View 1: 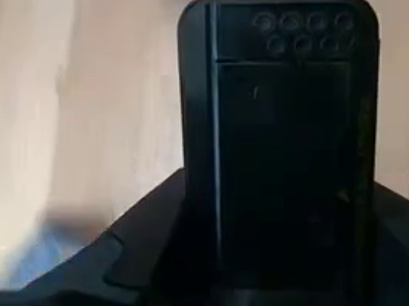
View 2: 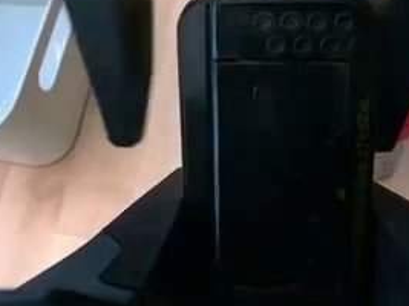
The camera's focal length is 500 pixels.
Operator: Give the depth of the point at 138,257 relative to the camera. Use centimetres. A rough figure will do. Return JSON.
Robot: {"estimate_cm": 7}
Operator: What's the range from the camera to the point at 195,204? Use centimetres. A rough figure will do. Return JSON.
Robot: {"estimate_cm": 8}
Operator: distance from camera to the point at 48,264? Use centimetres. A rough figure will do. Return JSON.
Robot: {"estimate_cm": 32}
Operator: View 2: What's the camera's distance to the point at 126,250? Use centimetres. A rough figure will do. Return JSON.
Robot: {"estimate_cm": 7}
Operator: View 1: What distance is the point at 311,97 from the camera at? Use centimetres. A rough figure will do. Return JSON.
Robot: {"estimate_cm": 8}
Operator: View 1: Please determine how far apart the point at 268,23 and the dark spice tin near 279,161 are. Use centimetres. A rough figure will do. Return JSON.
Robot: {"estimate_cm": 2}
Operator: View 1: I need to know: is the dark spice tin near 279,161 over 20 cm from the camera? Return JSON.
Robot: {"estimate": false}
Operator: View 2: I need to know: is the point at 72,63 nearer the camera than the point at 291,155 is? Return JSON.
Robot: {"estimate": false}
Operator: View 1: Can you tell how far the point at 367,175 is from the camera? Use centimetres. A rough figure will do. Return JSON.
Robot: {"estimate_cm": 8}
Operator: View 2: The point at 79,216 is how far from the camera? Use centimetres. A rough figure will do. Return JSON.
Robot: {"estimate_cm": 32}
